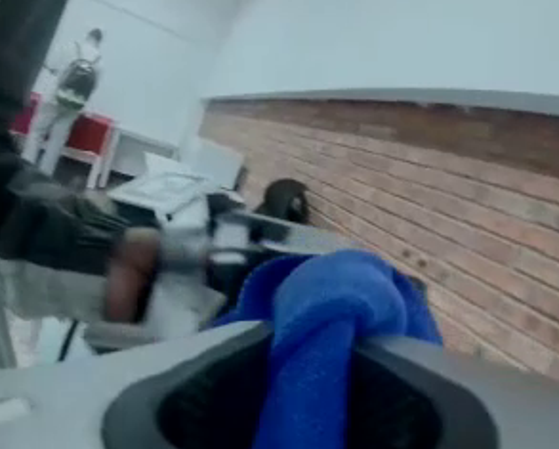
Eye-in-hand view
point 361,197 z distance from camera:
102.0 cm
camera-nearest of point 502,48 and point 165,245:
Point 165,245
point 317,159/point 525,128 closer to camera:
Point 525,128
point 523,157 depth estimate:
55.8 cm
point 525,159 camera depth:
55.4 cm
distance point 361,197 to point 502,48:
65.6 cm
